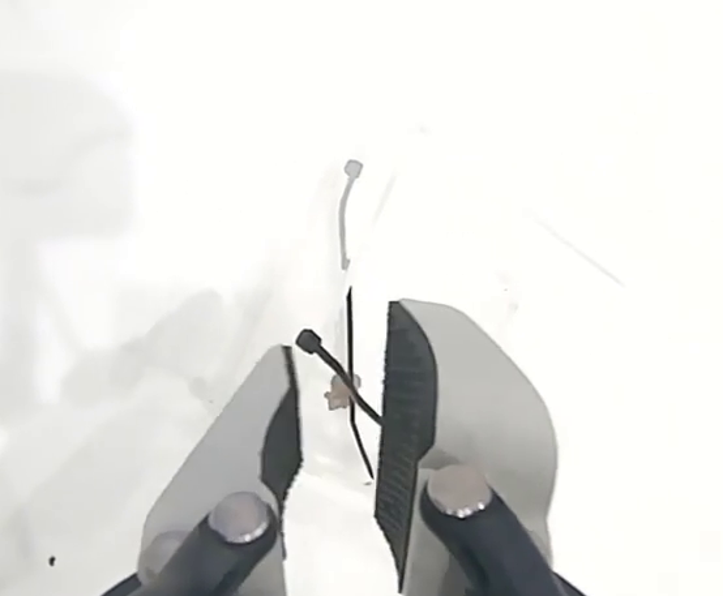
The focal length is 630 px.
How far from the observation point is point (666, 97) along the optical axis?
0.28 meters

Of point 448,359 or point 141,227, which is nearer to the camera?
point 448,359

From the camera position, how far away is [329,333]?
206mm

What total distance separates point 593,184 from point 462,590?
217 millimetres

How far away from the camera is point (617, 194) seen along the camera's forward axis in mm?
267

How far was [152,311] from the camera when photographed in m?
0.18

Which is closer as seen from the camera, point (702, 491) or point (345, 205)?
point (345, 205)

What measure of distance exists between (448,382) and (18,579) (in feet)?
0.45

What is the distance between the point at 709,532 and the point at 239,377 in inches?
10.30

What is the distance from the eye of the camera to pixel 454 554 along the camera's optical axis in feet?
0.24

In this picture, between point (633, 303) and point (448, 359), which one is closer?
point (448, 359)

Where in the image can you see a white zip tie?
[353,170]

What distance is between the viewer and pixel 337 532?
21.2 cm

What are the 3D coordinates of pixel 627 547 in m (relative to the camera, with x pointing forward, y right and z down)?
(0.285, 0.119, 0.112)

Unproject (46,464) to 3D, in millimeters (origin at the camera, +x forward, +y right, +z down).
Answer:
(168, -82, 43)

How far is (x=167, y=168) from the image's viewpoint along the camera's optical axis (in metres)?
0.18

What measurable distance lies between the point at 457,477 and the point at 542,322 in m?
0.18

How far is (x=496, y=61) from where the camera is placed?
0.23m
